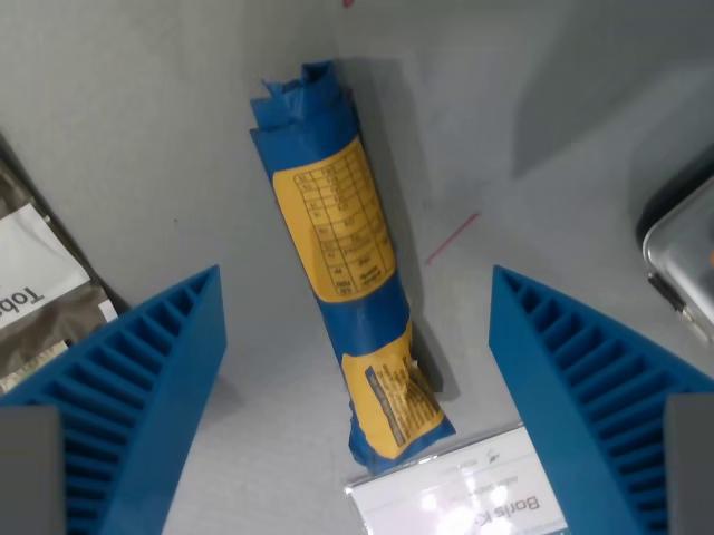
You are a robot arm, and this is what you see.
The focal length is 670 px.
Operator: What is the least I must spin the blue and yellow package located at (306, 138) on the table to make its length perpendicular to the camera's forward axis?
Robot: Approx. 72°.
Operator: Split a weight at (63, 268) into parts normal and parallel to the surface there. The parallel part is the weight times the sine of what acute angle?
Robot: Approx. 5°.
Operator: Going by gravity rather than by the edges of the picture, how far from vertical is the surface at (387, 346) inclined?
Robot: Approx. 71°.
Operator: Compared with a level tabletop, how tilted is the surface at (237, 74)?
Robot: Approx. 0°.
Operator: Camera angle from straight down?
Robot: Approx. 22°.
